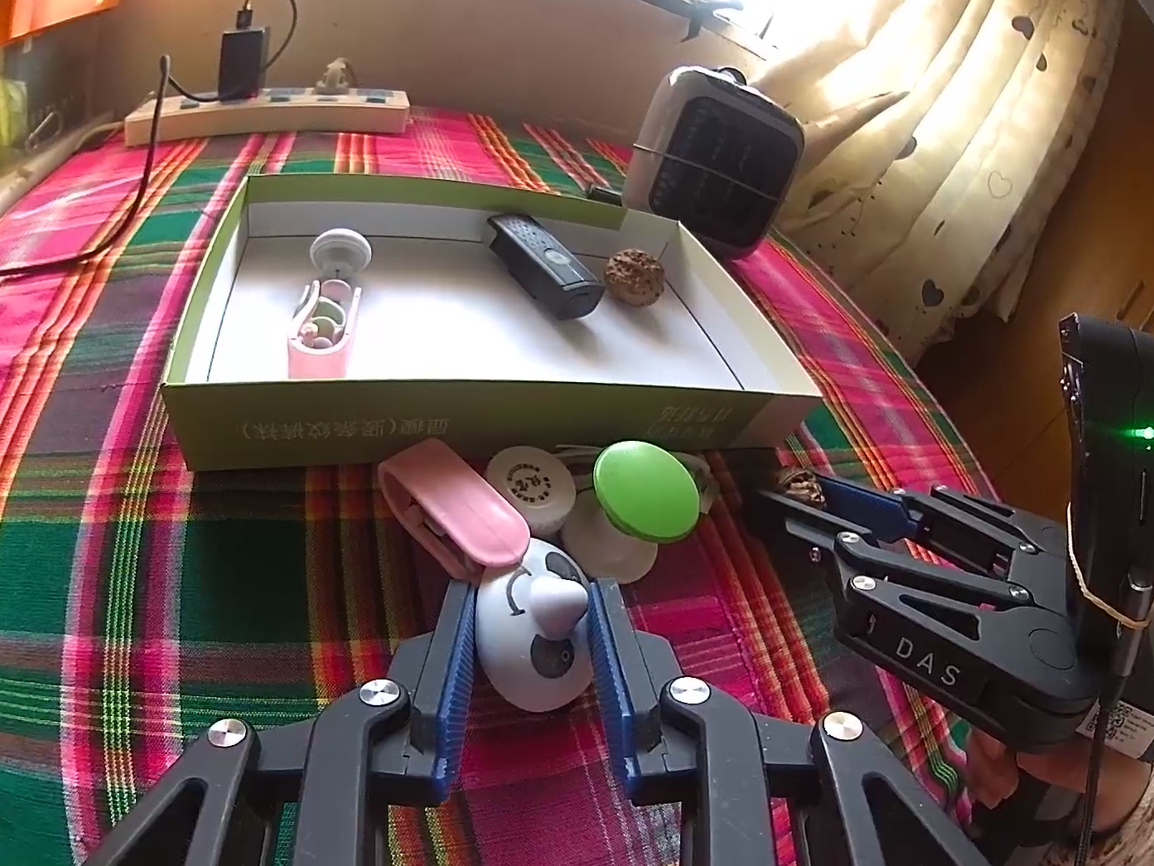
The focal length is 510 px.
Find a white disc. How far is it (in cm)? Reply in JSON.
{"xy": [530, 481], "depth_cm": 14.3}
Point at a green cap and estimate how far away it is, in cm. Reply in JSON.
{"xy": [646, 489], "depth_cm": 13.8}
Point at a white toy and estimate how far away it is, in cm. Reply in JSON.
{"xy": [534, 646], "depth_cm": 11.0}
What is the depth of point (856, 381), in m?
0.302
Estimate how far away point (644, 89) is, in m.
0.489
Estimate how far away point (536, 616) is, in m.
0.111
